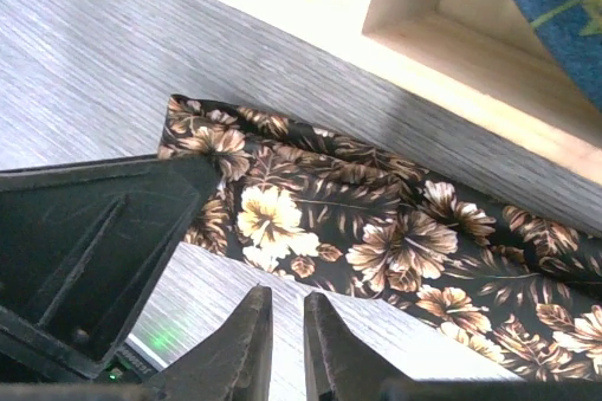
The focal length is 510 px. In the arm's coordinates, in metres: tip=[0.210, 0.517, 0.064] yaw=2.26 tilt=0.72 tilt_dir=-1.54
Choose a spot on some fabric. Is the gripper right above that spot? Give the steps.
Fabric: at (329, 212)
Going straight down, the gripper lands at: (330, 264)
Offset right in the picture ~ -0.002 m
Offset up in the picture ~ 0.017 m
Picture right, in the arm's axes = (cos(yaw), sin(yaw)) = (cos(2.26), sin(2.26)) = (-0.636, 0.772)
Picture up, in the arm's axes = (-sin(yaw), cos(yaw)) = (-0.772, -0.636)
Move = offset right * picture right + offset up * picture up = -0.002 * (-0.636, 0.772) + 0.017 * (-0.772, -0.636) = (-0.012, -0.012) m
New position = tip + move = (0.210, 0.517) + (-0.012, -0.012) = (0.198, 0.505) m
Distance to move = sqrt((-0.012)**2 + (-0.012)**2) = 0.017 m
Lined up (within 0.02 m)? 0.017 < 0.02, so yes
